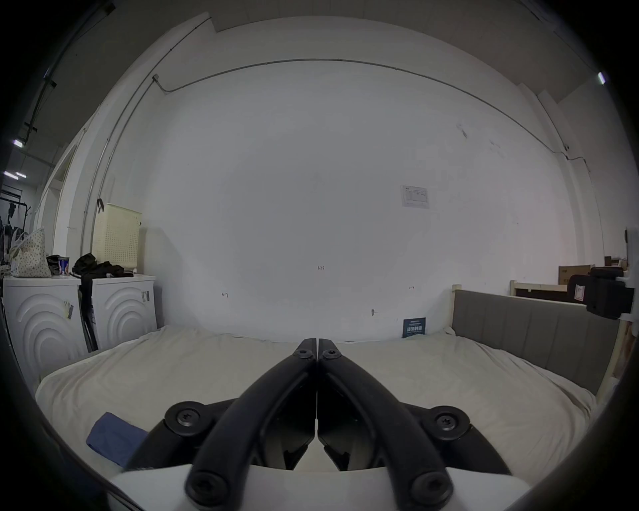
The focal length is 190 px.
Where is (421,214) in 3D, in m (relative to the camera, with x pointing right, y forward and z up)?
(0.718, 1.192, 0.295)

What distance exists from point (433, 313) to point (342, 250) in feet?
2.605

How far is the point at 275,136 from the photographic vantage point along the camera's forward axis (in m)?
1.230

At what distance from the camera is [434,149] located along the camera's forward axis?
1224mm

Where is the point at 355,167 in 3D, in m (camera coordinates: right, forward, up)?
(0.247, 1.212, 0.621)

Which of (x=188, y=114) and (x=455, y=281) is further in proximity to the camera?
(x=188, y=114)

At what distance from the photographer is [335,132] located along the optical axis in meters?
1.228

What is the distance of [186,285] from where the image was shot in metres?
1.171

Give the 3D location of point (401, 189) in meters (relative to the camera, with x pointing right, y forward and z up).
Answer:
(0.575, 1.203, 0.473)

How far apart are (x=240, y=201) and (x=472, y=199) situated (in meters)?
1.821

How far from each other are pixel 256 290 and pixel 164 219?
1025mm

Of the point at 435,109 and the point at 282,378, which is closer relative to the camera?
the point at 282,378

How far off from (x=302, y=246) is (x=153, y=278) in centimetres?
115.8

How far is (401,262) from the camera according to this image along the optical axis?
3.845 ft

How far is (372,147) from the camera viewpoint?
4.007ft

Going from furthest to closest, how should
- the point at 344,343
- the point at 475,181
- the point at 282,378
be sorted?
the point at 475,181, the point at 344,343, the point at 282,378

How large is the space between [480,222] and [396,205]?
0.803 m

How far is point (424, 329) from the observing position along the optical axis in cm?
113.5

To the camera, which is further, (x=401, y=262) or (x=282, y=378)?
(x=401, y=262)

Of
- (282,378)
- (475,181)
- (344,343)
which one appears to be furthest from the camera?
(475,181)

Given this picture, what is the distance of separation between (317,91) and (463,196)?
5.041 ft

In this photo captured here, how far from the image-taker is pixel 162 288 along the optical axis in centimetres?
117.0

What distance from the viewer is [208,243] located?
1.189 meters
